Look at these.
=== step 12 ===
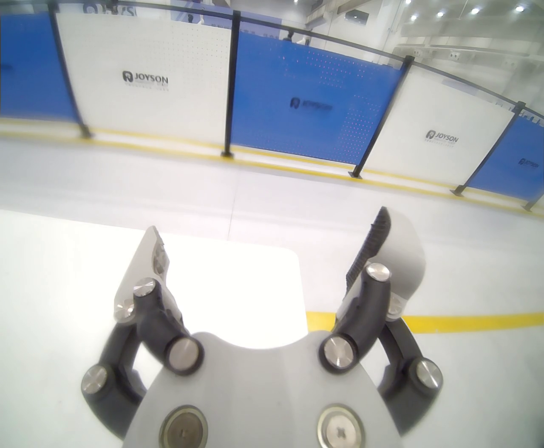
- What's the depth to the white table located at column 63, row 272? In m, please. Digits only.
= 0.35
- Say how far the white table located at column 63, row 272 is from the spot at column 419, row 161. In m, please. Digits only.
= 2.85
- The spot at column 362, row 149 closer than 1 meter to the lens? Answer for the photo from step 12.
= No
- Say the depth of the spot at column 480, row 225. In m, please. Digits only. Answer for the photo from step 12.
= 1.91
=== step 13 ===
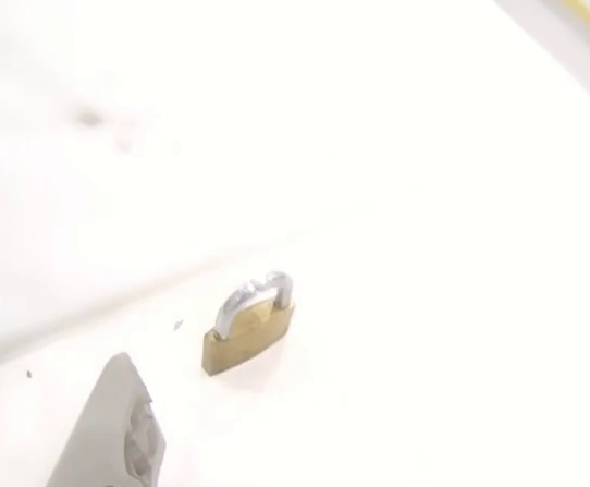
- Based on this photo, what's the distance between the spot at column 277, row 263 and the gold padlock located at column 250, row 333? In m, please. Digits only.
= 0.06
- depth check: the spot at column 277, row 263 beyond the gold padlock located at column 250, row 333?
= Yes
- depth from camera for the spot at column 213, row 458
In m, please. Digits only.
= 0.24
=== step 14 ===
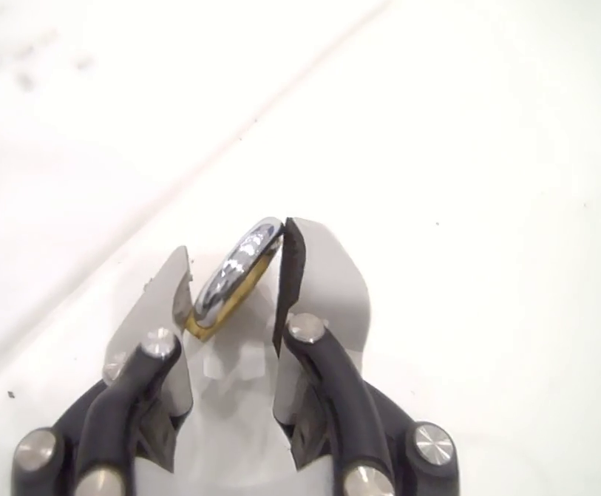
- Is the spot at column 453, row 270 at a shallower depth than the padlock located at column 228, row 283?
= No
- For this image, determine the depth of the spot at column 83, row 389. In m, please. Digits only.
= 0.13
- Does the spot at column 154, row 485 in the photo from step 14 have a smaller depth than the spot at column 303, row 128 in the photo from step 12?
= Yes
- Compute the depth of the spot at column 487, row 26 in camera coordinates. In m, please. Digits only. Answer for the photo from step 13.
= 0.49
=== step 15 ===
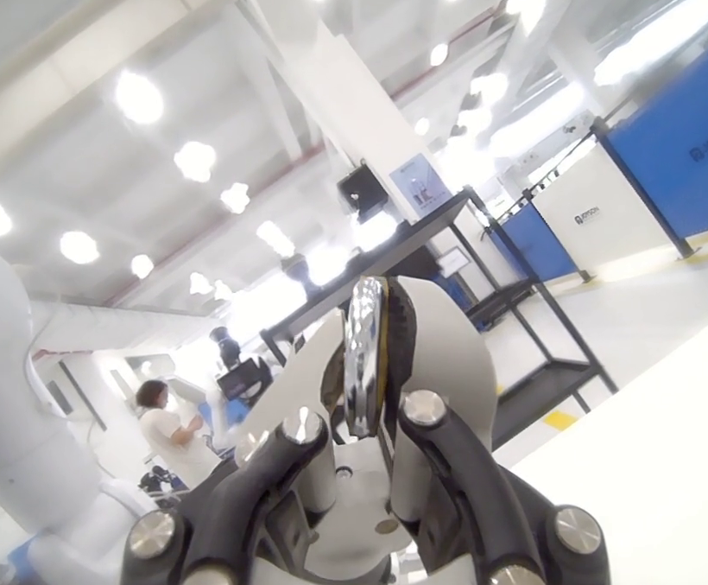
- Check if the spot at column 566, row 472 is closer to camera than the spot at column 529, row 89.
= Yes
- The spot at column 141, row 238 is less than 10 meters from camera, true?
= Yes
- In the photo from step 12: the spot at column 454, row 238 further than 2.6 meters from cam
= No
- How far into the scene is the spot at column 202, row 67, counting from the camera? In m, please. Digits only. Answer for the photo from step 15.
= 3.87
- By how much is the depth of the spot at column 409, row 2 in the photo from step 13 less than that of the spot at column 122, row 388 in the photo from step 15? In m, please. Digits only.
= 5.29
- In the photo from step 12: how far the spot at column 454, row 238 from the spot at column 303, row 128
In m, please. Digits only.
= 1.65
